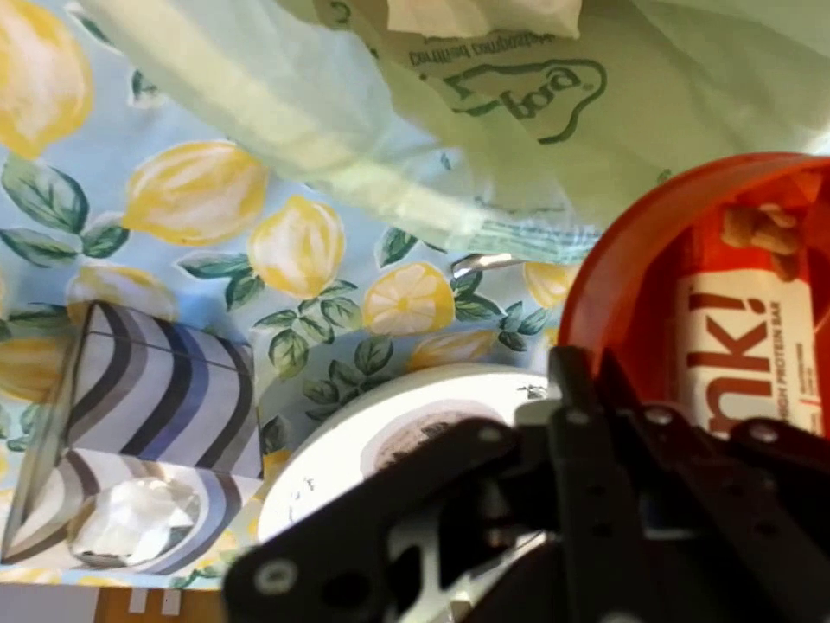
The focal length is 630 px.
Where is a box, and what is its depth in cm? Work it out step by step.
Position in the image: (145, 425)
Edges: (111, 568), (187, 327)
Span in the image = √((187 − 111)² + (568 − 327)²) = 253 px
Actual span ≈ 16.1 cm
Depth = focal length × actual span ÷ span in the image = 630 × 16.1 ÷ 253 = 40.1 cm
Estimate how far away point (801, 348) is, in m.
0.17
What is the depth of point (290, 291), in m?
0.47
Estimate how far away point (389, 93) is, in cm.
22.7
